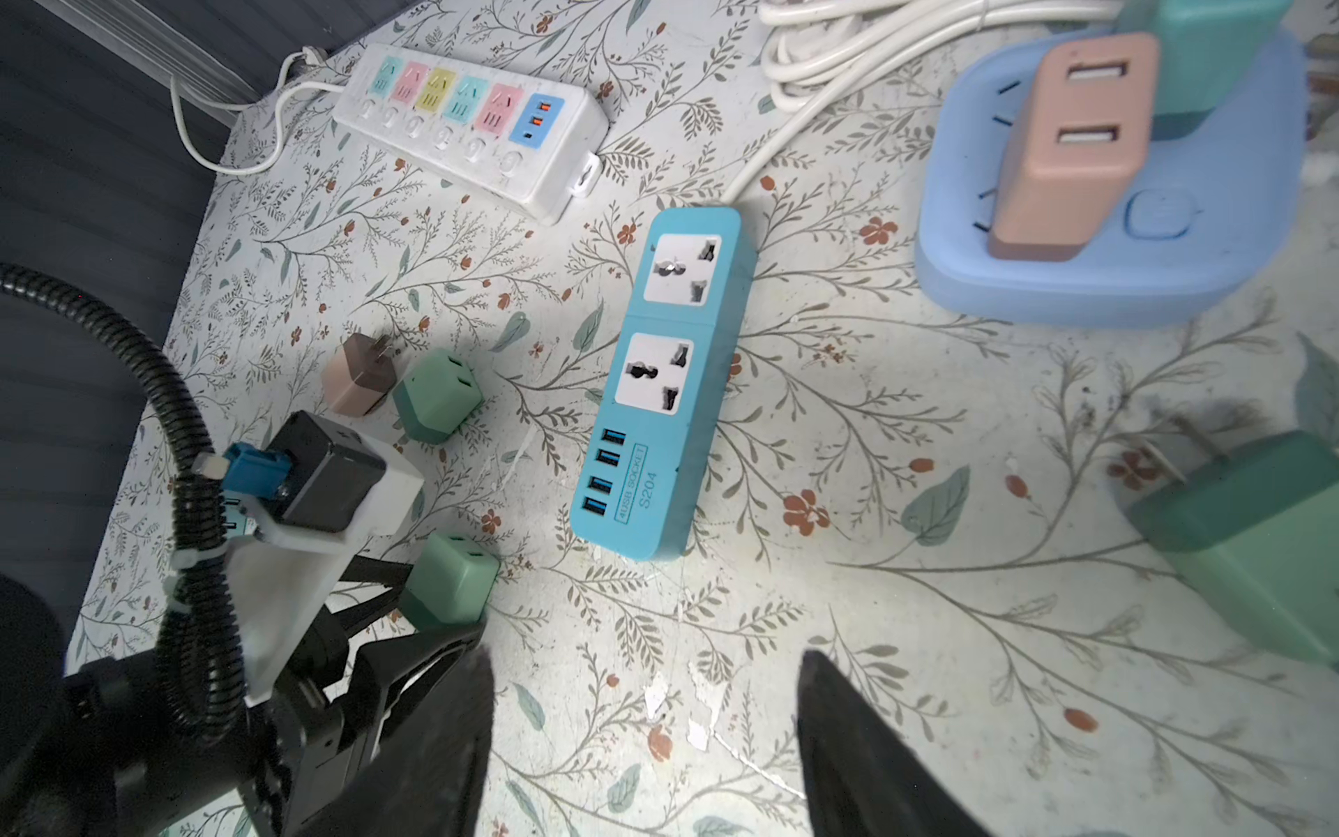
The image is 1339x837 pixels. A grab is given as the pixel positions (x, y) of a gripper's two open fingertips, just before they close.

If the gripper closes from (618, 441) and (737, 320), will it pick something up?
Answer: No

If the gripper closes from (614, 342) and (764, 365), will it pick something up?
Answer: Yes

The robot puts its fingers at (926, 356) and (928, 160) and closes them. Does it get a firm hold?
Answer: No

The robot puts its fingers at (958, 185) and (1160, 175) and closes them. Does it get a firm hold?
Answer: Yes

